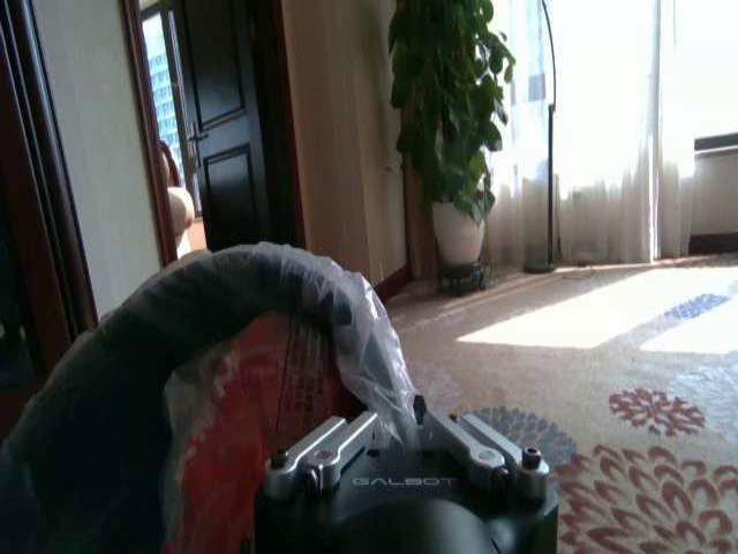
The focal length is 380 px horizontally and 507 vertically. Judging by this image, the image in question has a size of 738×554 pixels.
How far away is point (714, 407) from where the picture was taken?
3.366 ft

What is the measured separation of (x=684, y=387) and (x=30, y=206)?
5.517 ft

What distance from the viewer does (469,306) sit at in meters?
2.071

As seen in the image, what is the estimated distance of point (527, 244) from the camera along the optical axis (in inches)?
106.41

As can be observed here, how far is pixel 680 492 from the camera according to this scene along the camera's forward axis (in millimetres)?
796

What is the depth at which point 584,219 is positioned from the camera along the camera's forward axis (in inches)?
98.93

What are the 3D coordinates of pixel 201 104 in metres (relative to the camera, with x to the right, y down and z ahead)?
(-1.126, -0.889, 2.470)

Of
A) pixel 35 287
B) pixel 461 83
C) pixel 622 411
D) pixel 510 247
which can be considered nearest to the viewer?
pixel 35 287

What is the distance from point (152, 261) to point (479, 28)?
1864 millimetres

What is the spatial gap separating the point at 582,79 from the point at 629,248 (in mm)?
872

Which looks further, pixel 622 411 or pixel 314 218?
pixel 314 218

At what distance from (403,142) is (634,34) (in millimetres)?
1479

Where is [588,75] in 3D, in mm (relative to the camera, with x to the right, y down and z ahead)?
(1395, -1007, 2401)

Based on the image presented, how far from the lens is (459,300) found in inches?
85.93

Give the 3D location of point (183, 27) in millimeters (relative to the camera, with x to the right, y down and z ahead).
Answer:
(-1225, -1256, 2434)

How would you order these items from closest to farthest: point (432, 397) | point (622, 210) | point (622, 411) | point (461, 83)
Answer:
point (622, 411) < point (432, 397) < point (461, 83) < point (622, 210)

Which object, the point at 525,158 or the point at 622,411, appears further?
the point at 525,158

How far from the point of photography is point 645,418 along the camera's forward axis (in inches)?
40.36

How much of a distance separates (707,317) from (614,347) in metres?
0.469

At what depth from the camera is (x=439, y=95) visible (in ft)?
6.672

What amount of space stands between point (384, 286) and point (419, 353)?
81.9 centimetres

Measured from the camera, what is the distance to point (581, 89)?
2.432m

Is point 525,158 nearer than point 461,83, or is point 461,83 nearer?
point 461,83
